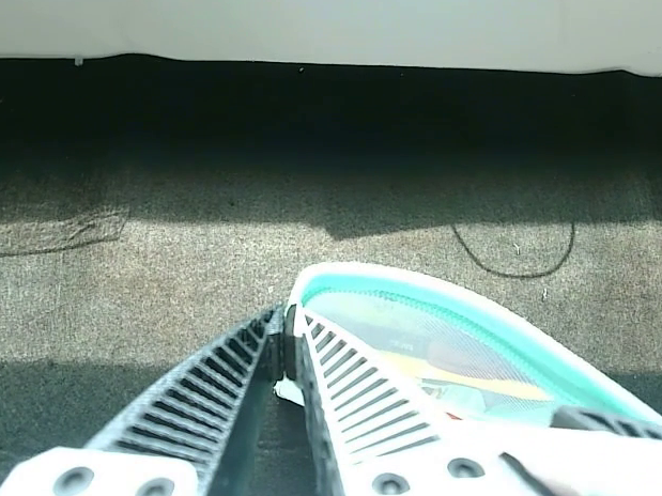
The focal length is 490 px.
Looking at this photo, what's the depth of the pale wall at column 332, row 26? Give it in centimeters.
23.9

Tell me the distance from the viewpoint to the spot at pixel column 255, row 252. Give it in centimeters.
26.6

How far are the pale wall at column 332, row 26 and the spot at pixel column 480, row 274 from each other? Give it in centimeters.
15.4

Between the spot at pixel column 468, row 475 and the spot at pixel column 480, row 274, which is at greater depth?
spot at pixel column 480, row 274

